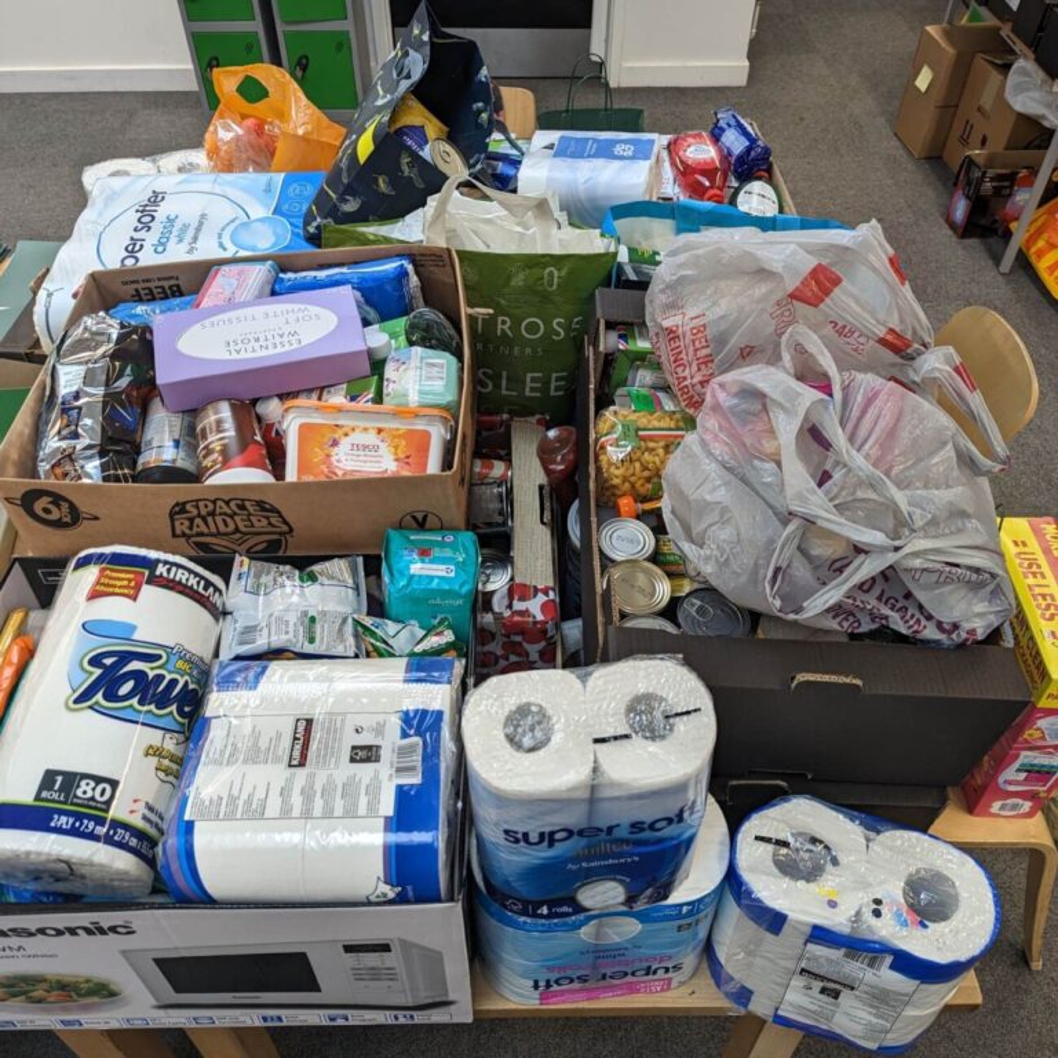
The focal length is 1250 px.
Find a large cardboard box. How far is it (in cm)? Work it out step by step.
Position in the image: (812, 678)
Edges: (580, 509), (960, 777)
Size in pixels = √((960 − 580)² + (777 − 509)²) = 465 px
Real size ≈ 42.6 cm
Depth = focal length × real size / size in pixels = 1250 × 42.6 / 465 = 114.5 cm
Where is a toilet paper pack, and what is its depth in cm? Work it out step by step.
Position in the image: (320, 785)
Edges: (160, 854), (452, 730)
Size in pixels = √((452 − 160)² + (854 − 730)²) = 317 px
Real size ≈ 26.2 cm
Depth = focal length × real size / size in pixels = 1250 × 26.2 / 317 = 103.3 cm
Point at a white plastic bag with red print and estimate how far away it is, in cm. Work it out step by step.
Position in the image: (838, 502)
Edges: (697, 430), (1011, 593)
Size in pixels = √((1011 − 697)² + (593 − 430)²) = 354 px
Real size ≈ 33.6 cm
Depth = focal length × real size / size in pixels = 1250 × 33.6 / 354 = 118.6 cm
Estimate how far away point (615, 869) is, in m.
1.014
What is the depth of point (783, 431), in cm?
118.2
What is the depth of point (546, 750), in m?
0.966
